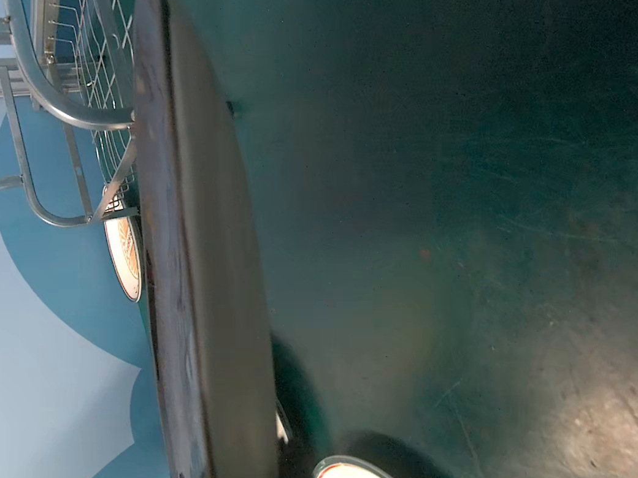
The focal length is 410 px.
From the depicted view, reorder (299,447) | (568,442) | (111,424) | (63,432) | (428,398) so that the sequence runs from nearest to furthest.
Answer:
(568,442)
(428,398)
(299,447)
(63,432)
(111,424)

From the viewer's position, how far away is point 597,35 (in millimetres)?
157

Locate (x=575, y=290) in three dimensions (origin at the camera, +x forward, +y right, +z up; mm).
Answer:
(179, 94, -18)

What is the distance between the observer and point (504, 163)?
0.188m

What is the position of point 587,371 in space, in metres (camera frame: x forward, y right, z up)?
(0.182, 0.099, -0.047)

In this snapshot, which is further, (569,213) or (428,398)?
(428,398)

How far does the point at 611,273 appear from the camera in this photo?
0.170 metres

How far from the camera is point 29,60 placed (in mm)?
247

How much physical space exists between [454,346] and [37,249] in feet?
2.468

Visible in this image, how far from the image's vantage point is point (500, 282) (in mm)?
201

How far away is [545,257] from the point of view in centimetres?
18.5

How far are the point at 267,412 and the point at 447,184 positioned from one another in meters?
0.158

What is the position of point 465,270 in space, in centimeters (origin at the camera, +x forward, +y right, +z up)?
(21.0, 6.6, -1.4)

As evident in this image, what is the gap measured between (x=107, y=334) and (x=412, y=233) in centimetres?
71.5

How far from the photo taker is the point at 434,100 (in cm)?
20.4

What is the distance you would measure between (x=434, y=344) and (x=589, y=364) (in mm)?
67

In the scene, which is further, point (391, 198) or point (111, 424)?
point (111, 424)

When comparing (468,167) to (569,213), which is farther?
(468,167)

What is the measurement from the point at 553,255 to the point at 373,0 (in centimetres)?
13.9

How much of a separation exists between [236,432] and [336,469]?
0.270 m

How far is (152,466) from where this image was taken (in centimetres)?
76.8

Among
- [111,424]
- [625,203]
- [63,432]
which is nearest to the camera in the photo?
[625,203]

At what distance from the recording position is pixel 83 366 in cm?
71.2
